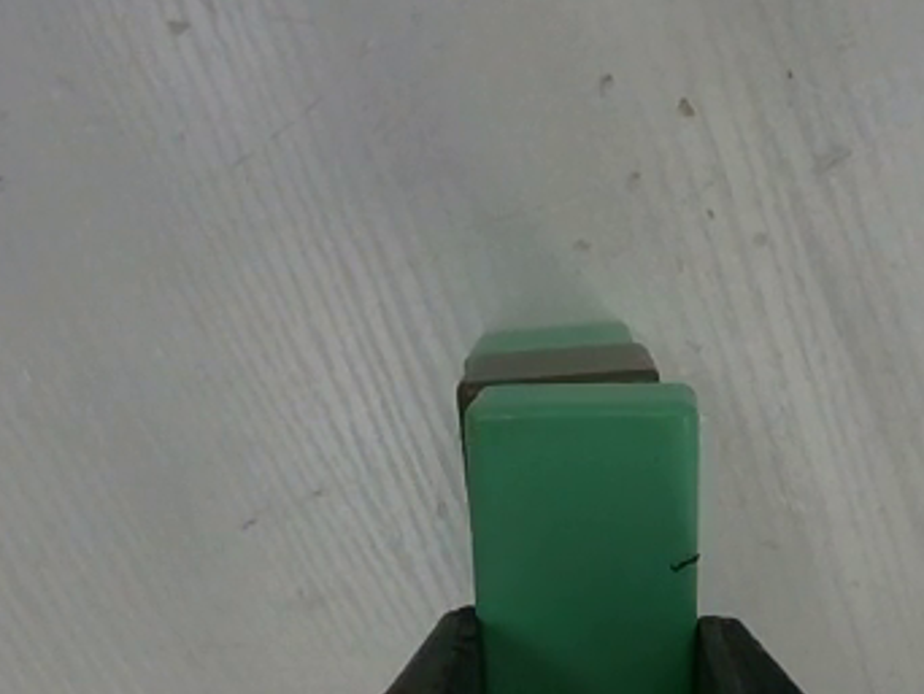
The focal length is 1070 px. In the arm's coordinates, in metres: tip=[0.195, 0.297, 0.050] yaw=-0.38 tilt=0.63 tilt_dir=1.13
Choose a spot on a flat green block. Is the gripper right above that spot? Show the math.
Flat green block: pixel (587, 606)
Where the gripper would land: (600, 611)
Offset right in the picture ≈ -0.002 m
Offset up in the picture ≈ 0.005 m
Picture right, in the arm's axes = (cos(yaw), sin(yaw)) = (cos(-0.38), sin(-0.38)) = (0.929, -0.371)
Picture up, in the arm's axes = (-sin(yaw), cos(yaw)) = (0.371, 0.929)
Move = offset right · picture right + offset up · picture up = -0.002 · (0.929, -0.371) + 0.005 · (0.371, 0.929) = (0.000, 0.005) m
New position = tip + move = (0.195, 0.297) + (0.000, 0.005) = (0.195, 0.302) m
Distance to move = √(0.000² + 0.005²) = 0.005 m
Lined up (within 0.02 m)? 0.005 < 0.02, so yes
